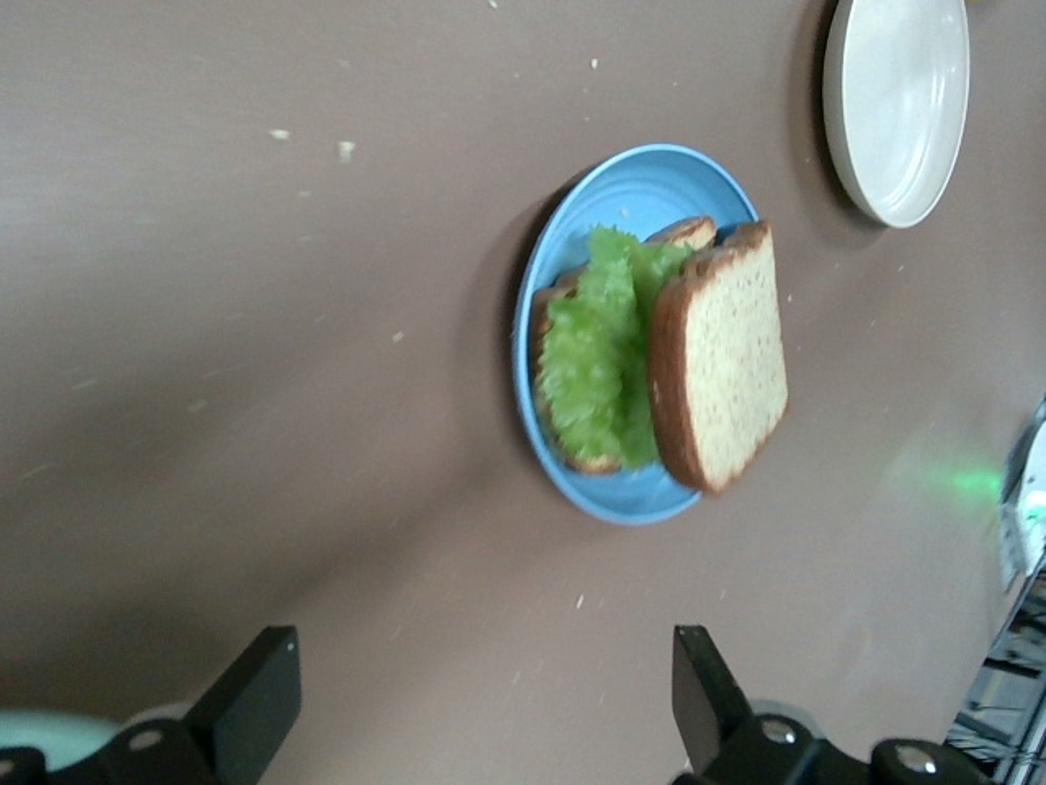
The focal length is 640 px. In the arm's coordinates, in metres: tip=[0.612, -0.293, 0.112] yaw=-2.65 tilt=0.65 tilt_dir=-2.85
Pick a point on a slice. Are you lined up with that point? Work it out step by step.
Slice: at (716, 380)
Going straight down, the gripper lands at: (321, 503)
Offset right in the picture ≈ 0.153 m
Offset up in the picture ≈ 0.044 m
Picture right, in the arm's axes = (cos(yaw), sin(yaw)) = (cos(-2.65), sin(-2.65)) = (-0.882, -0.472)
Picture up, in the arm's axes = (-sin(yaw), cos(yaw)) = (0.472, -0.882)
Move = offset right · picture right + offset up · picture up = 0.153 · (-0.882, -0.472) + 0.044 · (0.472, -0.882) = (-0.114, -0.111) m
New position = tip + move = (0.612, -0.293) + (-0.114, -0.111) = (0.498, -0.404) m
Distance to move = √((-0.114)² + (-0.111)²) = 0.159 m
Lined up (within 0.02 m)? 0.159 ≥ 0.02, so no
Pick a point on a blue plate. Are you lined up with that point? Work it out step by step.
Blue plate: at (651, 187)
Going straight down, the gripper lands at: (321, 503)
Offset right in the picture ≈ 0.190 m
Offset up in the picture ≈ 0.135 m
Picture right, in the arm's axes = (cos(yaw), sin(yaw)) = (cos(-2.65), sin(-2.65)) = (-0.882, -0.472)
Picture up, in the arm's axes = (-sin(yaw), cos(yaw)) = (0.472, -0.882)
Move = offset right · picture right + offset up · picture up = 0.190 · (-0.882, -0.472) + 0.135 · (0.472, -0.882) = (-0.104, -0.209) m
New position = tip + move = (0.612, -0.293) + (-0.104, -0.209) = (0.508, -0.502) m
Distance to move = √((-0.104)² + (-0.209)²) = 0.233 m
Lined up (within 0.02 m)? 0.233 ≥ 0.02, so no
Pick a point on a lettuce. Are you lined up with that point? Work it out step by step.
Lettuce: at (594, 358)
Going straight down, the gripper lands at: (321, 503)
Offset right in the picture ≈ 0.121 m
Offset up in the picture ≈ 0.052 m
Picture right, in the arm's axes = (cos(yaw), sin(yaw)) = (cos(-2.65), sin(-2.65)) = (-0.882, -0.472)
Picture up, in the arm's axes = (-sin(yaw), cos(yaw)) = (0.472, -0.882)
Move = offset right · picture right + offset up · picture up = 0.121 · (-0.882, -0.472) + 0.052 · (0.472, -0.882) = (-0.082, -0.103) m
New position = tip + move = (0.612, -0.293) + (-0.082, -0.103) = (0.530, -0.396) m
Distance to move = √((-0.082)² + (-0.103)²) = 0.132 m
Lined up (within 0.02 m)? 0.132 ≥ 0.02, so no
